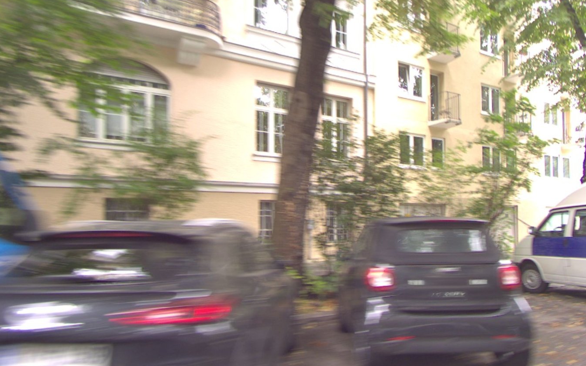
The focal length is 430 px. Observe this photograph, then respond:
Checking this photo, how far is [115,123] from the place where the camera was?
12.4 metres

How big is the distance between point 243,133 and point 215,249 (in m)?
11.4

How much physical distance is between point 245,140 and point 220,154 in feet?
3.32

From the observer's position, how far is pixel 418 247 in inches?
175

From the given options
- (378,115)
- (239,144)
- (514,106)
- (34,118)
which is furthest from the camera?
(378,115)

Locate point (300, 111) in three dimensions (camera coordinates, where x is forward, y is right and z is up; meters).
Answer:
(7.69, 0.13, 1.22)

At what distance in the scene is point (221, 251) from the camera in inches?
112

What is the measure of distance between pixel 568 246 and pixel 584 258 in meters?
0.43

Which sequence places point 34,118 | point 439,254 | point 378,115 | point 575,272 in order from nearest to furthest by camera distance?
point 439,254 < point 575,272 < point 34,118 < point 378,115

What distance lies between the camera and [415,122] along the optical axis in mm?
18170

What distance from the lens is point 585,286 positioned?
32.0ft

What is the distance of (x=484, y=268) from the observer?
13.3 ft

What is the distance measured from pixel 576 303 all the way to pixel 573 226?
1675mm

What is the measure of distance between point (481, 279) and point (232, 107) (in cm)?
1081

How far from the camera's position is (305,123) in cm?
773

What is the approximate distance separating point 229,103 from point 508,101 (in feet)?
25.9

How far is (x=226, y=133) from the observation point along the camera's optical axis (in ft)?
44.6

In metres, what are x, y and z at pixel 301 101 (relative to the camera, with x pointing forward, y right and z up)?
(7.63, 0.14, 1.37)

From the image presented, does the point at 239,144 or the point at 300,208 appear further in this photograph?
the point at 239,144

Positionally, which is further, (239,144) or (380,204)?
(239,144)

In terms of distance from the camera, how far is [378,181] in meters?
9.32

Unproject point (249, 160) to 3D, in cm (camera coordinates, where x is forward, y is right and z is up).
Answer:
(1401, -140, 71)

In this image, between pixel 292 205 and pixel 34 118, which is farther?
pixel 34 118
